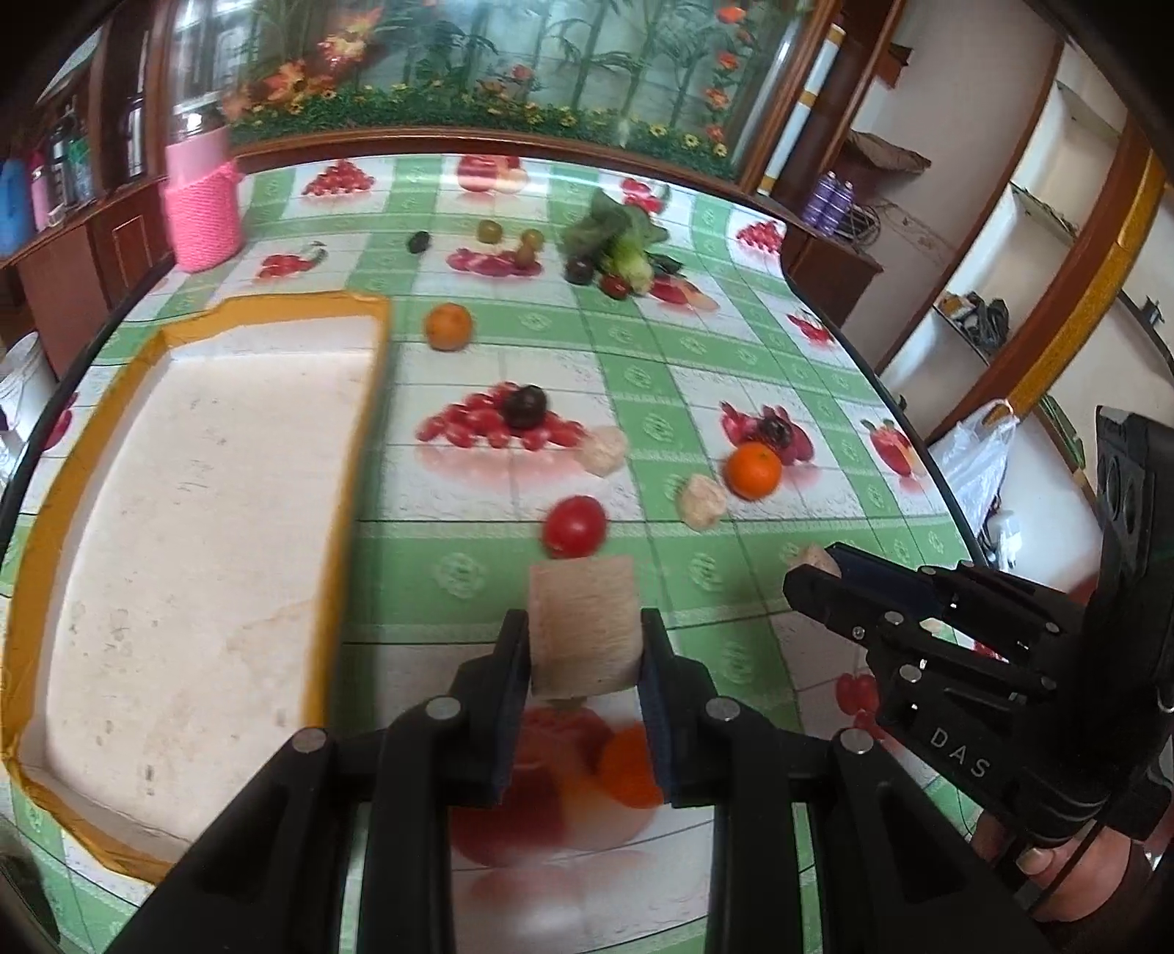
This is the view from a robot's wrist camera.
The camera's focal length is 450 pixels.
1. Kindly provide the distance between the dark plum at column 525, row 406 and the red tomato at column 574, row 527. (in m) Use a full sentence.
Going straight from the dark plum at column 525, row 406 to the red tomato at column 574, row 527 covers 0.080 m.
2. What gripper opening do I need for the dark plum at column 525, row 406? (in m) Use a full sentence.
Measured across, the dark plum at column 525, row 406 comes to 0.027 m.
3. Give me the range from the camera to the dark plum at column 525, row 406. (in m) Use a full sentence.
The distance from the camera to the dark plum at column 525, row 406 is 0.236 m.
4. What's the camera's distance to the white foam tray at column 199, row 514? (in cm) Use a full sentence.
From where the picture was taken, the white foam tray at column 199, row 514 is about 16.7 cm away.
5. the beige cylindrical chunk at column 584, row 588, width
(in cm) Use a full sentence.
The span of the beige cylindrical chunk at column 584, row 588 from edge to edge is 2.6 cm.
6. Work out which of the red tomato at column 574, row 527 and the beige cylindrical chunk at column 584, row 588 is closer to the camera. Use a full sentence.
The nearer to the camera, of the red tomato at column 574, row 527 and the beige cylindrical chunk at column 584, row 588, is the beige cylindrical chunk.
